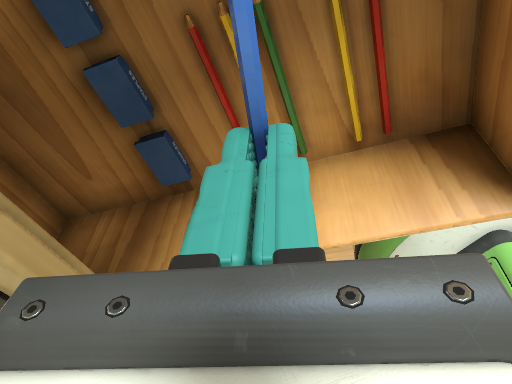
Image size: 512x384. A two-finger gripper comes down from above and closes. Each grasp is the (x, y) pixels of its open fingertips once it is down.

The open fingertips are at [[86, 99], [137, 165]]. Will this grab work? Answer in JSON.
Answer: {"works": false, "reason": "misses"}

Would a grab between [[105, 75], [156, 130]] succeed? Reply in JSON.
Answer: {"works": false, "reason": "finger_hits_object"}

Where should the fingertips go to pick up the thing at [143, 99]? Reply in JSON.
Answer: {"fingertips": [[96, 99], [150, 80]]}

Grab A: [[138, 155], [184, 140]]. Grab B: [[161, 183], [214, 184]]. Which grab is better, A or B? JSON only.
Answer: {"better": "A", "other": "slips"}

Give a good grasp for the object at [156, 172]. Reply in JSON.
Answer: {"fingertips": [[142, 162], [190, 149]]}

